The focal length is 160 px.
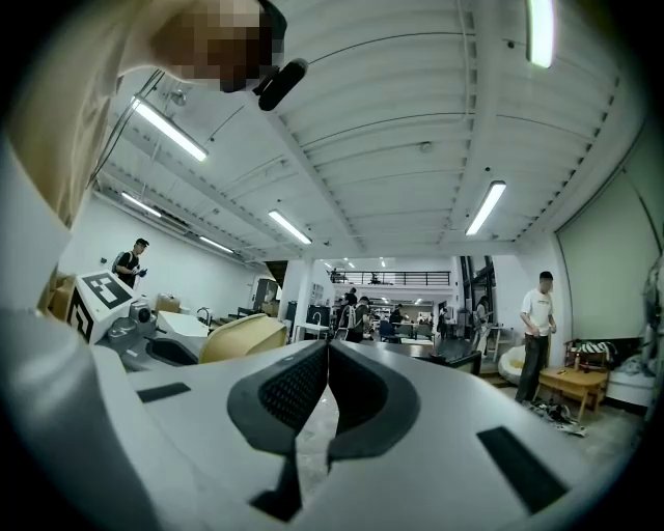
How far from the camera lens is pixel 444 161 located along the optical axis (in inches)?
55.39

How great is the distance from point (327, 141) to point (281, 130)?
0.514m

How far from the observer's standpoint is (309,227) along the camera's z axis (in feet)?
11.384

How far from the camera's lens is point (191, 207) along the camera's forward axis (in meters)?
2.980

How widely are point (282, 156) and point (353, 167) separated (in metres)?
0.917

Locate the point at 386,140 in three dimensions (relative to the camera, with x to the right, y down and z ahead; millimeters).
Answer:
(602, -1302, 1374)

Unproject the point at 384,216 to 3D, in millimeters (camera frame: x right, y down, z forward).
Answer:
(982, -826, 2690)

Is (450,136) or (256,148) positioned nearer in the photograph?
(450,136)

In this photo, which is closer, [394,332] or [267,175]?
[267,175]

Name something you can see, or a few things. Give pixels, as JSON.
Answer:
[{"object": "container", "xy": [244, 337]}]

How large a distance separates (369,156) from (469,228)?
6.187ft

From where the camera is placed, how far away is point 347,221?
2.962 meters

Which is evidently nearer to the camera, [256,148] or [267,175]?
[256,148]

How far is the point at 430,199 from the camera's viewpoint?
6.775 ft

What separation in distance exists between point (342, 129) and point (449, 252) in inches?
133.21

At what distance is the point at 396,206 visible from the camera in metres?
2.388

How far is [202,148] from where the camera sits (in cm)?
127.9

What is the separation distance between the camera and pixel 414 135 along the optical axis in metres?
1.233
